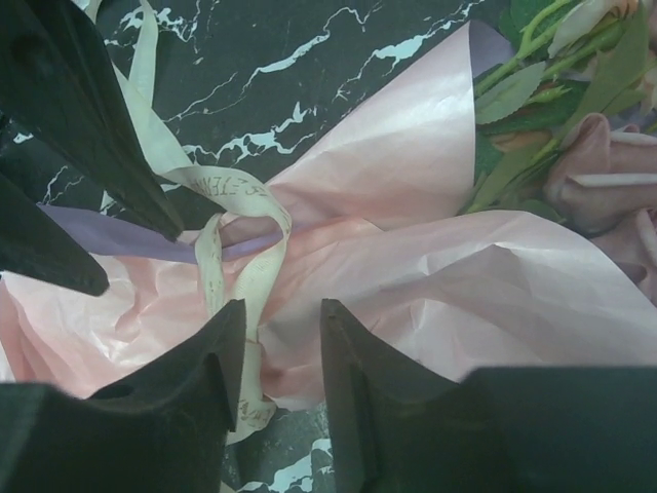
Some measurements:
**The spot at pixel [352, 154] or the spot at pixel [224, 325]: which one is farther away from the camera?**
the spot at pixel [352, 154]

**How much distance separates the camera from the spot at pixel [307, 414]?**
around 248mm

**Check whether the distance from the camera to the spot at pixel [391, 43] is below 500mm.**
yes

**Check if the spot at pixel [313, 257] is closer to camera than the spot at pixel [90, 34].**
no

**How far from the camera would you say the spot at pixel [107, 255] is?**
around 231mm

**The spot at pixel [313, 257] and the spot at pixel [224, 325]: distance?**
around 73mm

